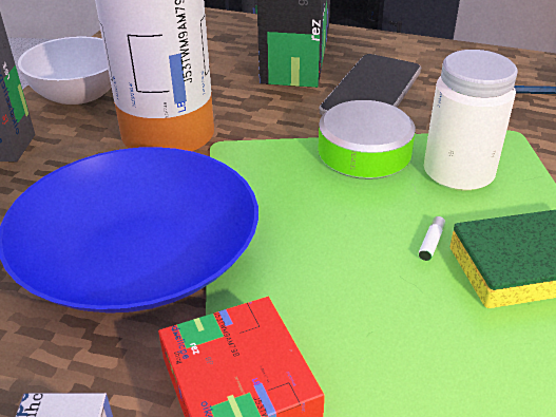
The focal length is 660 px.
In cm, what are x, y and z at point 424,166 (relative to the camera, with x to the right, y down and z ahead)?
(12.8, -3.7, 56.9)

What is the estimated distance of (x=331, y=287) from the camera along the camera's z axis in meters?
0.465

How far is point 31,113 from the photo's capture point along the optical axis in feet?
2.177

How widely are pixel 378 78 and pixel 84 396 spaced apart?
47.4 cm

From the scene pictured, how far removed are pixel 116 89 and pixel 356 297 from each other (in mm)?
282

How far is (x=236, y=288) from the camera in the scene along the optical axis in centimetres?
46.5

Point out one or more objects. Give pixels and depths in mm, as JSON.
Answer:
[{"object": "jar", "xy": [470, 118], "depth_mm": 505}, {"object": "box", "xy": [240, 380], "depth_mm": 369}, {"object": "can", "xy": [366, 139], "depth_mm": 553}]

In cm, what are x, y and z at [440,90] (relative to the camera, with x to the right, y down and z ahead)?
(12.9, -9.4, 51.6)

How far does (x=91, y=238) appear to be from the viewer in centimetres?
50.4

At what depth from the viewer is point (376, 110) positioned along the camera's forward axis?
0.592 meters

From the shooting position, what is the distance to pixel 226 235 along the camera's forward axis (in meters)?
0.490

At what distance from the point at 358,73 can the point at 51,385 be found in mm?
459

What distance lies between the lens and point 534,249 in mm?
457

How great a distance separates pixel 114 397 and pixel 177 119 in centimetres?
26.6

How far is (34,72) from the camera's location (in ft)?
2.245
